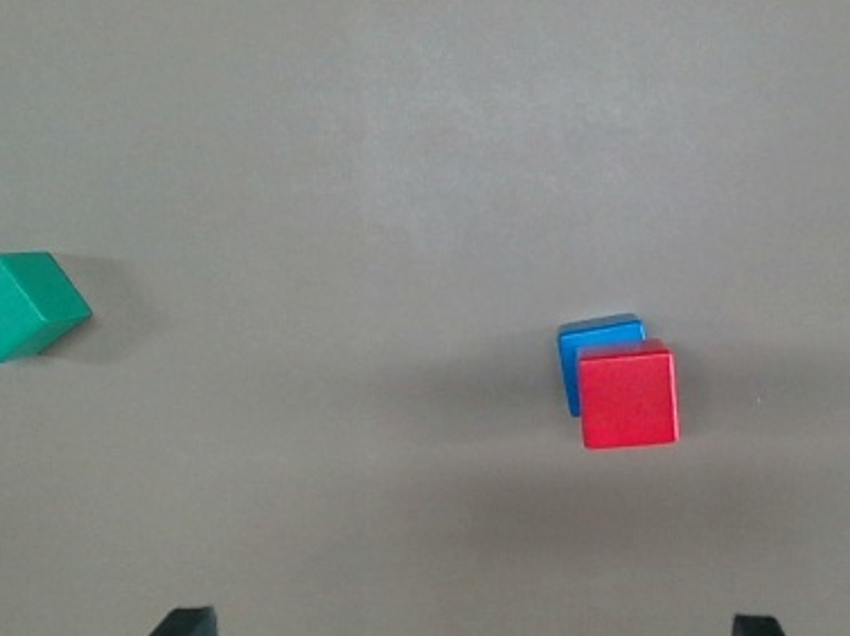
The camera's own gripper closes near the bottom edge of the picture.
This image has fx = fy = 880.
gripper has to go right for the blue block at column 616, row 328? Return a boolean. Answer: True
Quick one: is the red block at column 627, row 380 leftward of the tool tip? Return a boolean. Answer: False
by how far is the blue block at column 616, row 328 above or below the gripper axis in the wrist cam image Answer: Up: 1.2 centimetres
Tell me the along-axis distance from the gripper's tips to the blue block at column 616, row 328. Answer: Roughly 34.5 centimetres
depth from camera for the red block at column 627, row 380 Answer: Roughly 44.8 centimetres
